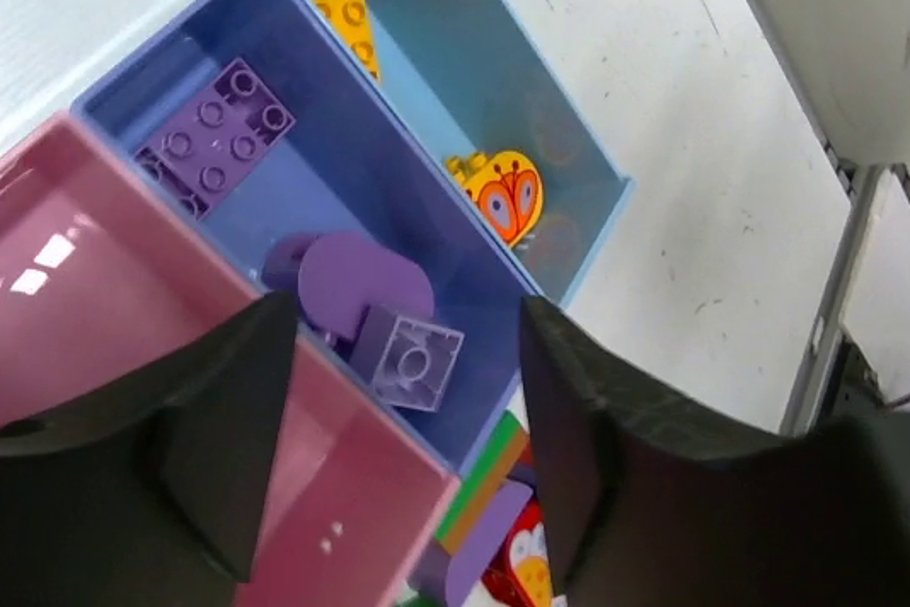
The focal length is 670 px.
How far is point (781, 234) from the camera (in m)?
0.53
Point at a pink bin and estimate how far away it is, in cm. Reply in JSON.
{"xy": [57, 263], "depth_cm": 22.0}
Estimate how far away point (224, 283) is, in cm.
19.4
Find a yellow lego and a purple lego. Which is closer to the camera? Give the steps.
Yellow lego: pixel (503, 184), depth ~ 30.2 cm
Purple lego: pixel (404, 355), depth ~ 24.1 cm
Comparison: 24.1 < 30.2
Closer to the camera: purple lego
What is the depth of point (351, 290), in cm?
25.1
